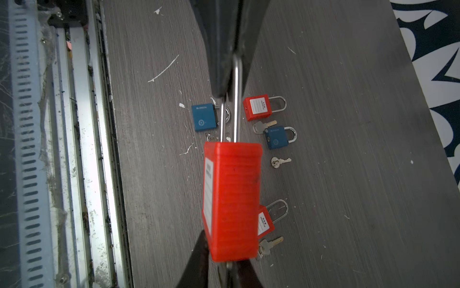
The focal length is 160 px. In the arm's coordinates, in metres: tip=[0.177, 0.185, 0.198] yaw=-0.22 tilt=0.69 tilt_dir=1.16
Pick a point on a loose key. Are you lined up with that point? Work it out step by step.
Loose key: at (279, 161)
Spot straight below the gripper: (217, 237)
Error right in the image ≈ 0.151 m
Error up in the image ≈ 0.064 m
Image right, in the arm's axes = (cos(yaw), sin(yaw)) = (cos(-0.22), sin(-0.22)) = (0.976, -0.218)
Image up, in the arm's axes = (-sin(yaw), cos(yaw)) = (0.218, 0.976)
Move = error right × image right + error up × image up = 0.151 × (0.976, -0.218) + 0.064 × (0.218, 0.976) = (0.161, 0.030) m
Target = tip + move = (0.177, 0.185) + (0.161, 0.030) = (0.338, 0.215) m
Distance to move = √(0.161² + 0.030²) = 0.164 m
Lined up (within 0.02 m)? 0.164 ≥ 0.02, so no
